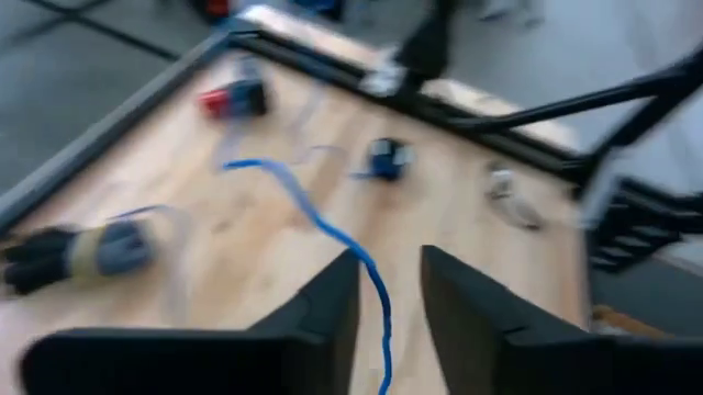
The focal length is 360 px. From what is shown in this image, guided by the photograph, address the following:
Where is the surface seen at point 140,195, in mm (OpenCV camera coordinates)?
(-284, -6, 470)

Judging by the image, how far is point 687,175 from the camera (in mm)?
2062

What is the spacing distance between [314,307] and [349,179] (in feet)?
1.643

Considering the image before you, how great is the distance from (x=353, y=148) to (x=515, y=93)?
78.31 inches

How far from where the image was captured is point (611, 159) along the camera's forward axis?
23.47 inches

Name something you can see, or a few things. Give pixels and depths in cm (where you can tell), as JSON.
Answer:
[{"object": "wire", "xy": [319, 219]}, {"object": "spool", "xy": [383, 159], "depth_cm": 55.7}]

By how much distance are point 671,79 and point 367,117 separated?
1.480 feet

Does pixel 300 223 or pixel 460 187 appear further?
pixel 460 187

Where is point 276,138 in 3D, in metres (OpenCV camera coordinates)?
(-0.126, -0.101, 0.582)

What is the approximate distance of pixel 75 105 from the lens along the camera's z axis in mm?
1504

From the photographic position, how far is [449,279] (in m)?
0.080

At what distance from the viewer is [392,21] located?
2447 millimetres

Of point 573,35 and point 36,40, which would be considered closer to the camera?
point 36,40

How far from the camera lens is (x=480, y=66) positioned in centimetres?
231.8

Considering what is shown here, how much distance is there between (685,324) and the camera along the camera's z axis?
4.357 ft

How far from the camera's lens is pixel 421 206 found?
0.562m

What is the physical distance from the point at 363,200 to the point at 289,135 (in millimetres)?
168

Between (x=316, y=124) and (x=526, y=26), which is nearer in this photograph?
(x=316, y=124)
